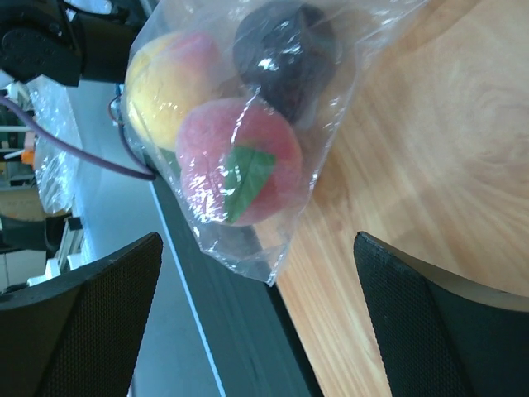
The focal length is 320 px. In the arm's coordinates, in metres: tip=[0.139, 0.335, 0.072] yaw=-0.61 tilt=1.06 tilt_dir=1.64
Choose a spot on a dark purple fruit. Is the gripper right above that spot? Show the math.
Dark purple fruit: pixel (302, 35)
Where the gripper would land: (336, 223)
Gap right in the picture: about -0.008 m
Gap up in the picture: about 0.103 m
Picture right, in the arm's axes = (cos(yaw), sin(yaw)) = (cos(-0.61), sin(-0.61)) = (0.820, -0.573)
Picture up, in the arm's axes = (-sin(yaw), cos(yaw)) = (0.573, 0.820)
Move = gap right * picture right + gap up * picture up = -0.008 * (0.820, -0.573) + 0.103 * (0.573, 0.820) = (0.052, 0.089) m
Target = tip + move = (0.139, 0.335) + (0.052, 0.089) = (0.191, 0.424) m
Distance to move = sqrt(0.052^2 + 0.089^2) = 0.103 m
Lined up (within 0.02 m)? 0.103 >= 0.02, so no
